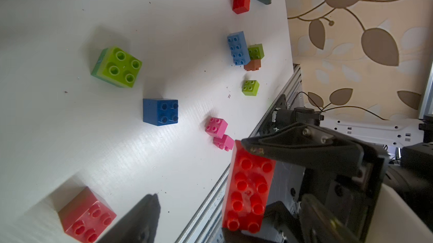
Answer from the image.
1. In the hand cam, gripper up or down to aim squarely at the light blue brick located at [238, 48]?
Up
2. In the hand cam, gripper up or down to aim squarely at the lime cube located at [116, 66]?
Up
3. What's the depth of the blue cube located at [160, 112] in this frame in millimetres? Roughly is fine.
224 millimeters
